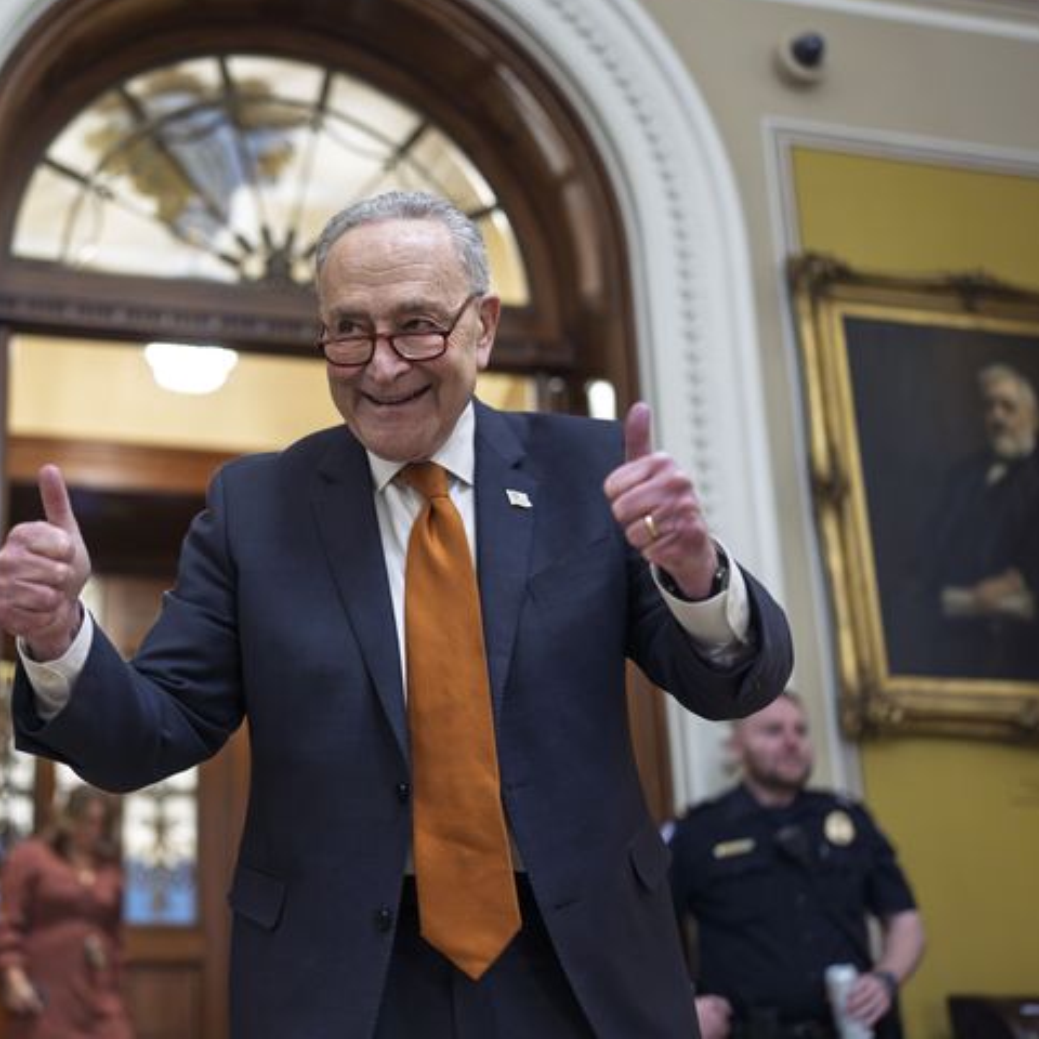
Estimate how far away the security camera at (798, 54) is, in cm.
566.0
